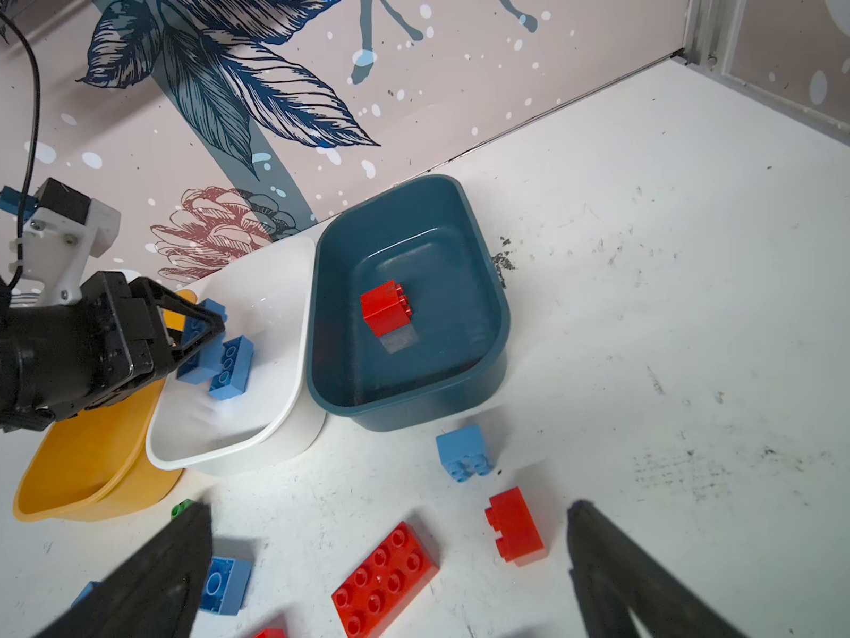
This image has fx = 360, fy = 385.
> quick one: does the longer eight-stud red brick @ (384, 574) move right or left to get to the short red brick @ (517, 533)?
right
> Does 10 centimeters of forward motion undershoot the short red brick @ (517, 533), in terms of where the gripper's fingertips end up?
nope
> Which way in the image should the gripper move, vertically, to back off from the short red brick @ (517, 533)? Reply with up or down.
up
> Quick question: up or down in the image to get the gripper closer to the longer eight-stud red brick @ (384, 574)?
down
